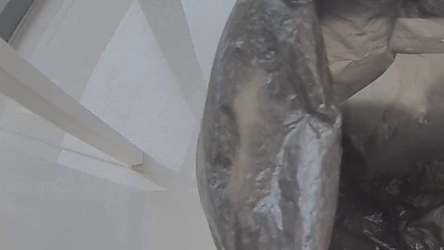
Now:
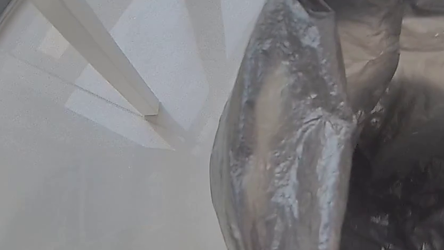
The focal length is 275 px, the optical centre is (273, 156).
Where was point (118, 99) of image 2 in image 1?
[106, 151]
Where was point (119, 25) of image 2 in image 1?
[95, 80]
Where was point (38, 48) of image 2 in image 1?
[24, 114]
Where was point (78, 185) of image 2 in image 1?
[83, 238]
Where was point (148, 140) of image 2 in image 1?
[139, 186]
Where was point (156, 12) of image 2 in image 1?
[127, 62]
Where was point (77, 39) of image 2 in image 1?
[54, 114]
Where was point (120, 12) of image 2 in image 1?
[94, 67]
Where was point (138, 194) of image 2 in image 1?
[139, 238]
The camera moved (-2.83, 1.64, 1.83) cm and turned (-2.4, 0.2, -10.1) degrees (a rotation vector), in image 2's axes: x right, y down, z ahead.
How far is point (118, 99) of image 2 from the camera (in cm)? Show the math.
Match in image 1: (106, 151)
Lens distortion: too large to triangulate
Depth ~ 39.6 cm
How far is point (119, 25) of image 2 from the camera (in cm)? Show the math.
Match in image 1: (95, 80)
Lens distortion: too large to triangulate
Depth ~ 41.8 cm
